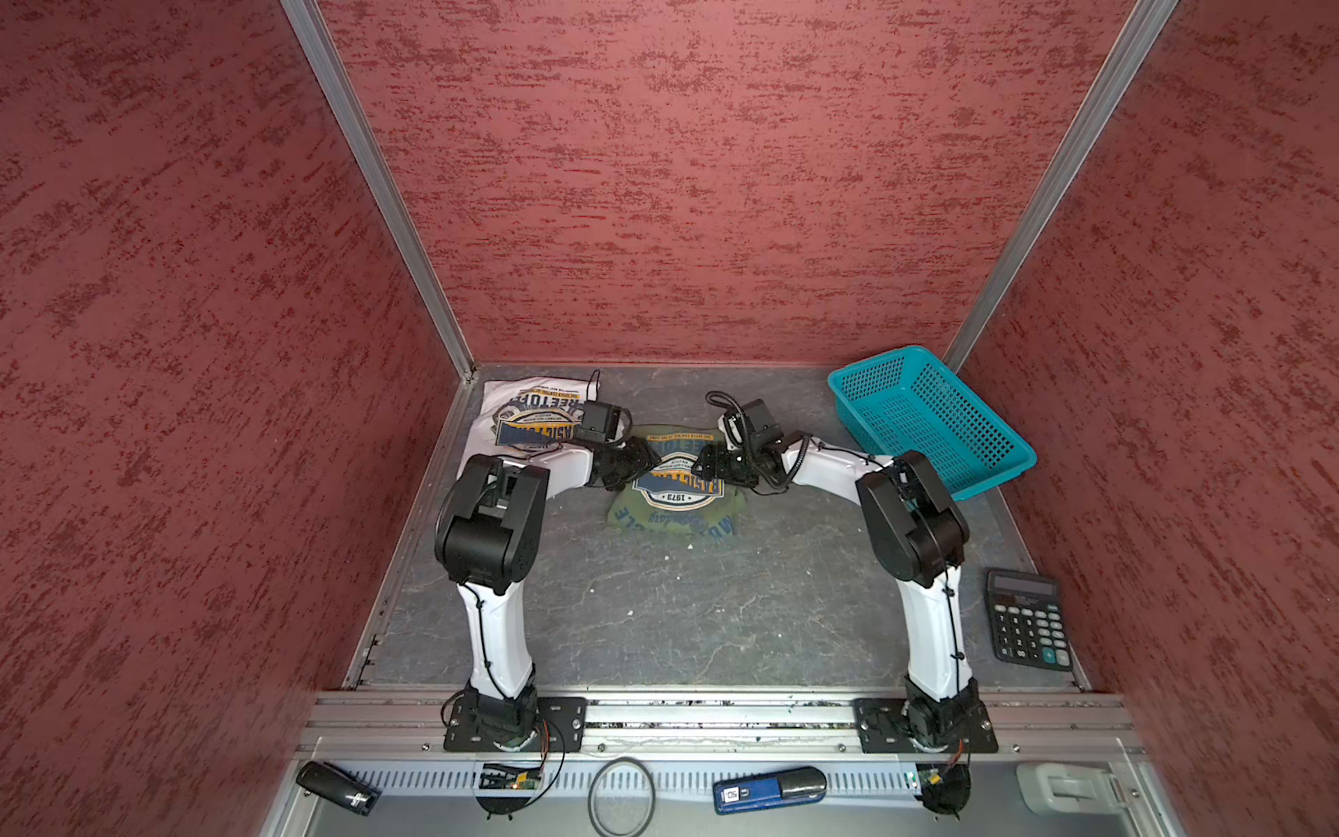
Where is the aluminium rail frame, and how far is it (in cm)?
(337, 726), 76.5 cm
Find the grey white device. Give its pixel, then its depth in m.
(1043, 785), 0.674 m
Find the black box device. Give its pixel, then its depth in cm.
(321, 780), 68.4 cm
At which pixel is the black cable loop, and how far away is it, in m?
(613, 759), 0.720 m
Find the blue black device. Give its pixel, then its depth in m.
(791, 785), 0.661 m
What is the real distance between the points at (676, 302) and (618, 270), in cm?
14.5
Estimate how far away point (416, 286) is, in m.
1.06
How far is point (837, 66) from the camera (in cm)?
77.5
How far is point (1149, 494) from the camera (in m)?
0.74
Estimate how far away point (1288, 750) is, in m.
0.56
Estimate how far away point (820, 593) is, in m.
0.89
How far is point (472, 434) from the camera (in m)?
1.06
